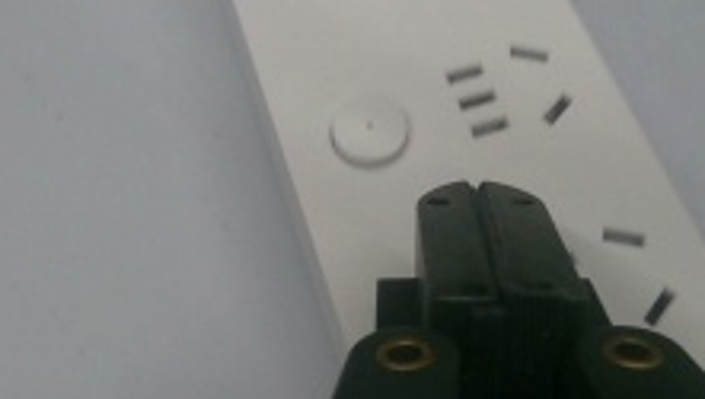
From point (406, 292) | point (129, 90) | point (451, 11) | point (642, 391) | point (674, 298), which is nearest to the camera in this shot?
point (642, 391)

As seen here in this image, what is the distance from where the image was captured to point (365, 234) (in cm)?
12.1

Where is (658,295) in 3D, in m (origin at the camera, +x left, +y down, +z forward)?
(-0.053, 0.017, 0.117)

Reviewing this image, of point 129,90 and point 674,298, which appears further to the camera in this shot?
point 129,90

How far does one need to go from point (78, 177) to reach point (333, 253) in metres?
0.073

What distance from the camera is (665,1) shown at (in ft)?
0.599

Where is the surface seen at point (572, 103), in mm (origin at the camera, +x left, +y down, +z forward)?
(-43, -19, 132)

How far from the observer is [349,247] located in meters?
0.120

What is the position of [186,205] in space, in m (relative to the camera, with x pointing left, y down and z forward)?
(0.037, 0.001, 0.158)

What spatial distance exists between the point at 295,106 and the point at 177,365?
58 millimetres

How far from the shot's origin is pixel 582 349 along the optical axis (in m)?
0.070

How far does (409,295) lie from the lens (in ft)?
0.286

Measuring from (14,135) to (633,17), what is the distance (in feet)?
0.517

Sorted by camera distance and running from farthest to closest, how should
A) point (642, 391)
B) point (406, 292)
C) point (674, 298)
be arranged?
1. point (674, 298)
2. point (406, 292)
3. point (642, 391)

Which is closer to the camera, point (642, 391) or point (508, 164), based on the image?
point (642, 391)

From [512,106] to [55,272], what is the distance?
3.99 inches

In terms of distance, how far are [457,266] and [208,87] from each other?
0.356 feet

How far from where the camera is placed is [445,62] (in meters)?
0.135

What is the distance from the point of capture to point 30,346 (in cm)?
14.6

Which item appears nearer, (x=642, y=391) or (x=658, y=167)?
(x=642, y=391)

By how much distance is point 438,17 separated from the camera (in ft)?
0.459

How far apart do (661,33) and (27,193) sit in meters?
0.161

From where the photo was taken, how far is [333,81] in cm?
13.4
